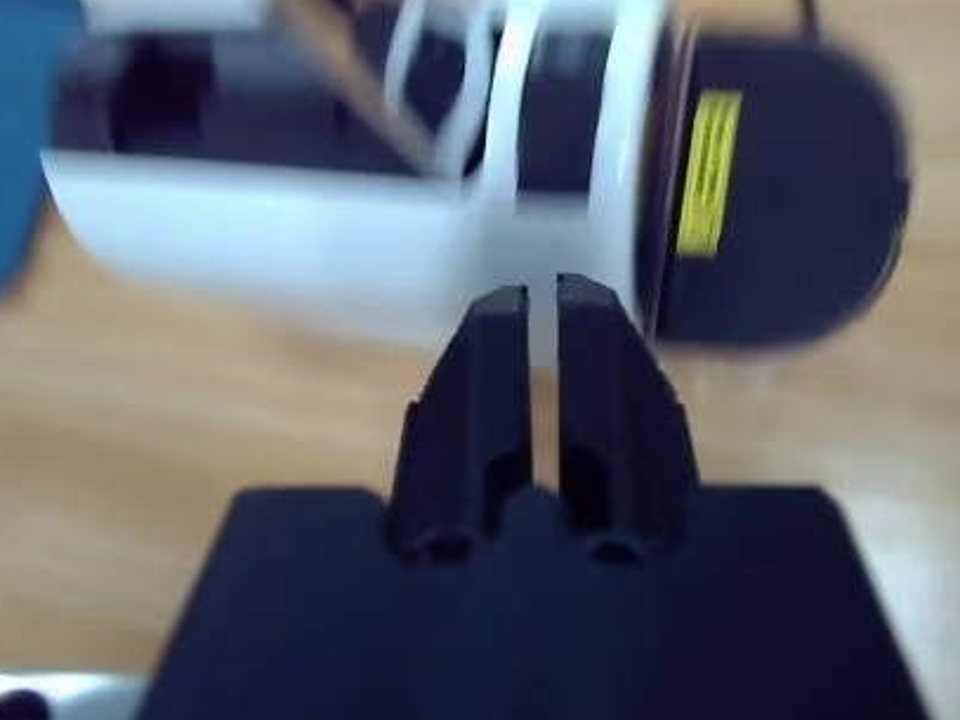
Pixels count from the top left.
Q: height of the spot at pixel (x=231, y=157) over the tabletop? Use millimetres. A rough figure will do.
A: 217 mm
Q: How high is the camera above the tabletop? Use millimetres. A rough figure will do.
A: 388 mm
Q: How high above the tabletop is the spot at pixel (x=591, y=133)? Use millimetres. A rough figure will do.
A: 220 mm
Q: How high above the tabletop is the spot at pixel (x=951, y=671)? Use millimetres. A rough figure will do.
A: 0 mm
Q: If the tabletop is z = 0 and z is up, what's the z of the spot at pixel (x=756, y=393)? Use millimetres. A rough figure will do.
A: 0 mm
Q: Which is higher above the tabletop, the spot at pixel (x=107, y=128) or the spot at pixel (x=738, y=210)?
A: the spot at pixel (x=107, y=128)
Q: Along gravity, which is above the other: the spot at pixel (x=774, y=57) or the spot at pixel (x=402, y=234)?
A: the spot at pixel (x=402, y=234)
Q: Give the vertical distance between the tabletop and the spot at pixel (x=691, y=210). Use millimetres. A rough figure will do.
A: 169 mm
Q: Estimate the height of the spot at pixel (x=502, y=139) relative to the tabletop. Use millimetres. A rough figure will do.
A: 221 mm
